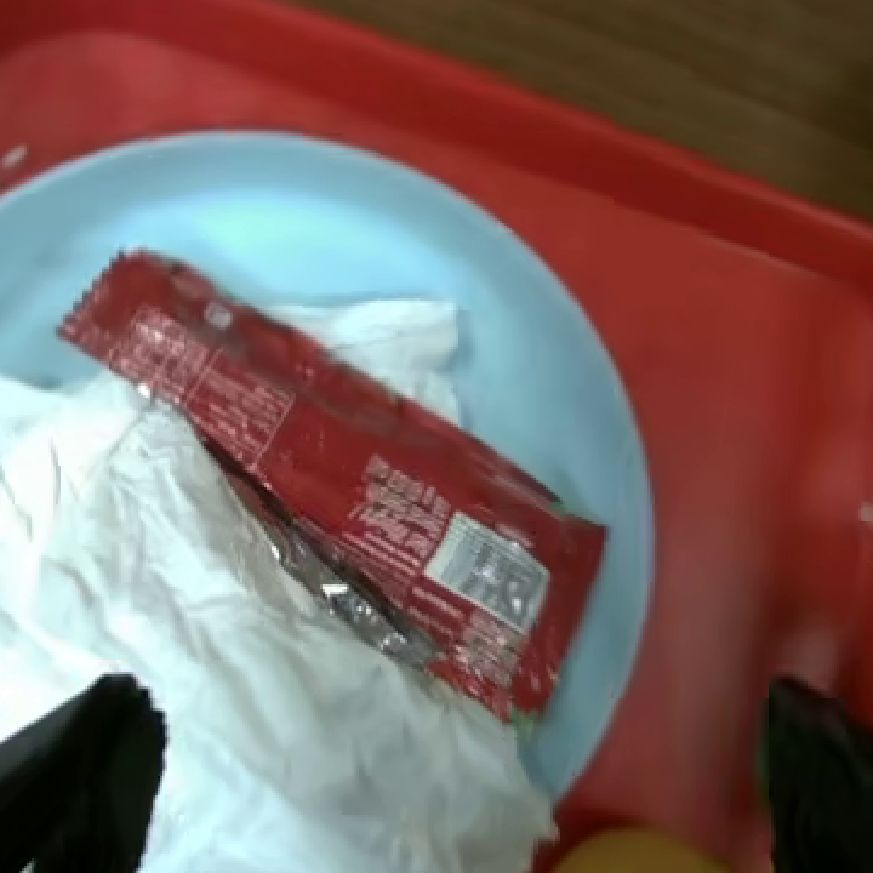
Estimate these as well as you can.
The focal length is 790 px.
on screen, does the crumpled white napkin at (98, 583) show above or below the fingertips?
In the image, the crumpled white napkin at (98, 583) is above the fingertips.
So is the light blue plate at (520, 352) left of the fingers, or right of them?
Looks like right.
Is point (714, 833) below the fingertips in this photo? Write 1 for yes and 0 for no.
1.
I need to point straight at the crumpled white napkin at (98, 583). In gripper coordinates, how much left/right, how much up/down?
Move 3.0 inches left and 1.2 inches down.
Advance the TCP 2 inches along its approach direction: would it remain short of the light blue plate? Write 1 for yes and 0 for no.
1
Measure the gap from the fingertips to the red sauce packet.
I estimate 3.6 inches.
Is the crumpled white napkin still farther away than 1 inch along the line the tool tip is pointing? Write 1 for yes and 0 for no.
1
